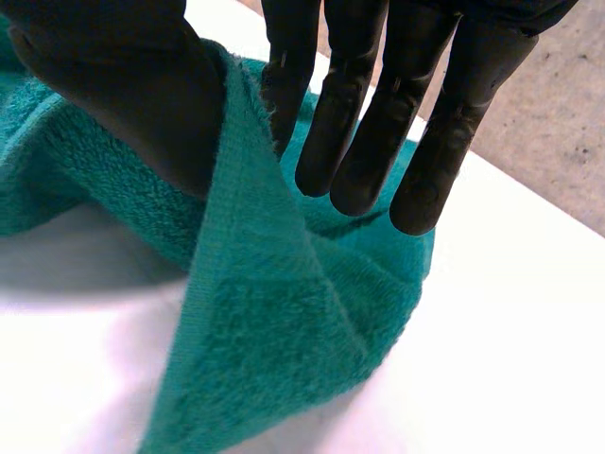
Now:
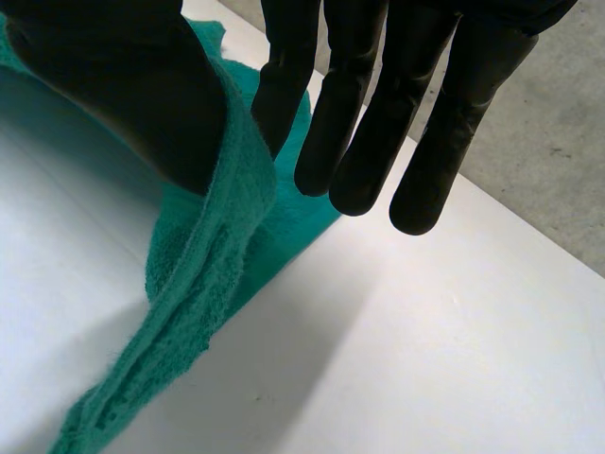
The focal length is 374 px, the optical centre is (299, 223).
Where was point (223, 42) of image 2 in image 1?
hidden
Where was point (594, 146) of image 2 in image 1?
out of view
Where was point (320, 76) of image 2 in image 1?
hidden
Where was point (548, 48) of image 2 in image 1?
out of view
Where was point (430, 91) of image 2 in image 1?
[583, 150]
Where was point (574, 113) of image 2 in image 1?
out of view
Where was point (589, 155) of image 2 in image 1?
out of view
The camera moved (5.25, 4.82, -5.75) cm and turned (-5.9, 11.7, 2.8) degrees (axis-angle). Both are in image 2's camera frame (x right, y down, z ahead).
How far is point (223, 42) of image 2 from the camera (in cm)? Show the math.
Same point in image 1: hidden, so can't triangulate
Depth ≈ 58.5 cm
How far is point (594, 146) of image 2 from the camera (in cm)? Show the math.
Same point in image 1: out of view, so can't triangulate
Depth ≈ 51.9 cm
